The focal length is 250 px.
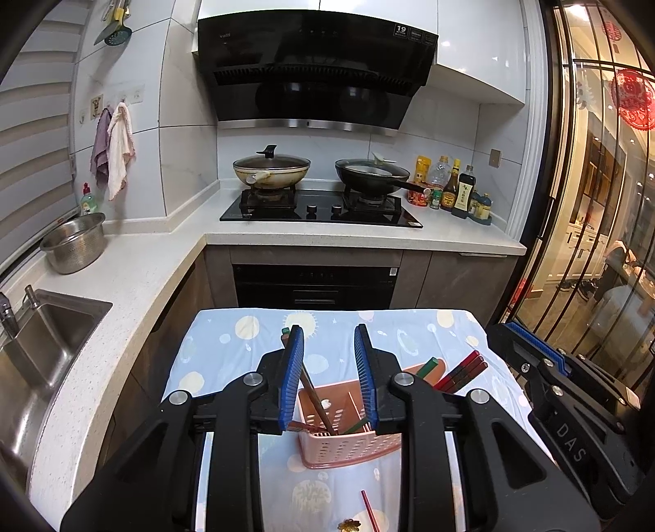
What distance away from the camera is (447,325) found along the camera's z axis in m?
0.55

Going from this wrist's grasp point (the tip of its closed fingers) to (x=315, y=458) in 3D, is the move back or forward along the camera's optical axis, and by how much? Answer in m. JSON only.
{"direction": "forward", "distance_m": 0.114}

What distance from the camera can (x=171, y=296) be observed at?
527 millimetres

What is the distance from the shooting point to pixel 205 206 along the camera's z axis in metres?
0.97

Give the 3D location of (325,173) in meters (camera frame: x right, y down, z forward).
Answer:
(-0.013, -0.483, 1.258)

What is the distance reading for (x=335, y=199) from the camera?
3.652ft

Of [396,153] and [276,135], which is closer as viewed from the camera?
[276,135]

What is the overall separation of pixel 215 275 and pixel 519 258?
51.81 inches

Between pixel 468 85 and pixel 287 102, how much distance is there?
0.85m

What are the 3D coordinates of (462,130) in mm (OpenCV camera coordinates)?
(788, -792, 1168)

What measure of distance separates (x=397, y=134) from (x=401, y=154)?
11.1 cm

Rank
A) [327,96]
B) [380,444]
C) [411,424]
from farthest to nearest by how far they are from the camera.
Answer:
1. [327,96]
2. [380,444]
3. [411,424]

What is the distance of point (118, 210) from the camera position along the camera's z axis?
659mm

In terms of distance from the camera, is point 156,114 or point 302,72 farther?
point 302,72

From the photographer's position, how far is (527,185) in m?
0.84

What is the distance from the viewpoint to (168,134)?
623mm

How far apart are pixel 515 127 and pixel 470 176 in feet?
1.29

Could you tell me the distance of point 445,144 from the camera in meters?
1.21

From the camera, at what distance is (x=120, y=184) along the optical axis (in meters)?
0.57

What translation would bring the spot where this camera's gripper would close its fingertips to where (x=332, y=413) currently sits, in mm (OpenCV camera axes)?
(6, 146, 141)

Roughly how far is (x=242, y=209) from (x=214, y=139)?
0.50 meters

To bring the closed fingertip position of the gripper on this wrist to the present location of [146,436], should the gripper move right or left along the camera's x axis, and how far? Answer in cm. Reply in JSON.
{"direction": "left", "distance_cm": 5.4}

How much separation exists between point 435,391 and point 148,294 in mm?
585

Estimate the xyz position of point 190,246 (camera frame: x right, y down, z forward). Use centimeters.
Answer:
(-40.3, -5.6, 65.7)

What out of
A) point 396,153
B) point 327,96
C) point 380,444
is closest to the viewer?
point 380,444

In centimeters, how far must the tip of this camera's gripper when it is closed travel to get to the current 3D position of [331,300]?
82.3

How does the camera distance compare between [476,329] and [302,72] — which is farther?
[302,72]
